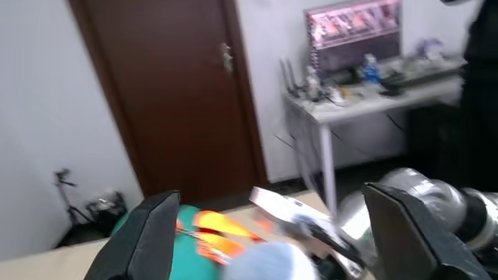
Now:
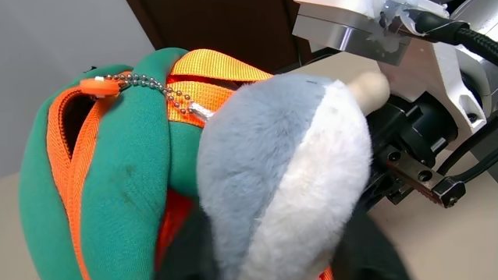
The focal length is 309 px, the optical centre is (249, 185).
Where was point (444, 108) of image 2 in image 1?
[331, 261]
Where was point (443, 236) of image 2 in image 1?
out of view
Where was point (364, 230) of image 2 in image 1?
on the gripper
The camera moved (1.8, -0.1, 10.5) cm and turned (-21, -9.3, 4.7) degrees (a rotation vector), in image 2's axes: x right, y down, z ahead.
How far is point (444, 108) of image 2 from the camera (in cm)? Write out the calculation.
In image 1: (331, 261)
Lens distortion: small
Corrected for the turn = (331, 261) rotated by (21, 9.3, -4.7) degrees = (388, 138)
Disparity in x = 388 - 444 = -56 px
Pixels from centre = 388 - 249 = 139 px
Depth = (focal length × move right - pixels from centre × move ahead) / disparity = (309 × 1.8 - 139 × 10.5) / (-56) = (556.2 - 1459.5) / (-56) = -903.3 / (-56) = 16.1 cm
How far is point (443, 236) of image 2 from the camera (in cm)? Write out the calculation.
In image 1: out of view, so can't triangulate
Depth by eye ≈ 27.6 cm
